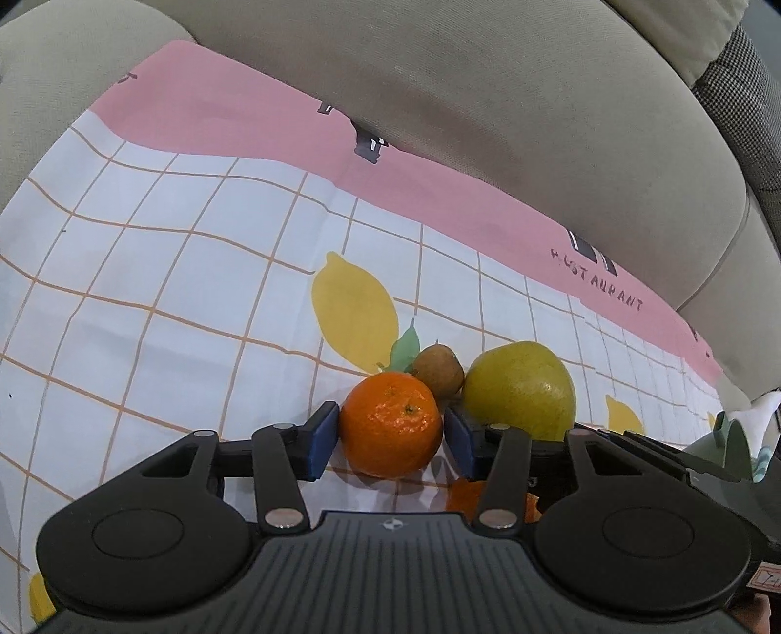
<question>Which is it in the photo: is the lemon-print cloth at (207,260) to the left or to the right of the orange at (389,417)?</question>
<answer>left</answer>
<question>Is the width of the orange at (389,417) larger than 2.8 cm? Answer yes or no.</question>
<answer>yes</answer>
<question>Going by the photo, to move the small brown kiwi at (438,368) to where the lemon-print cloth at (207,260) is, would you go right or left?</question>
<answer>left</answer>
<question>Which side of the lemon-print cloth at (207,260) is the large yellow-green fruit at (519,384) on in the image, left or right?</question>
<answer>right</answer>
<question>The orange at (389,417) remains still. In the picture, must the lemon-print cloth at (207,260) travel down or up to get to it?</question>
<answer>down</answer>
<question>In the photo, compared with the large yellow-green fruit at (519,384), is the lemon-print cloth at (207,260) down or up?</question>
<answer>up</answer>
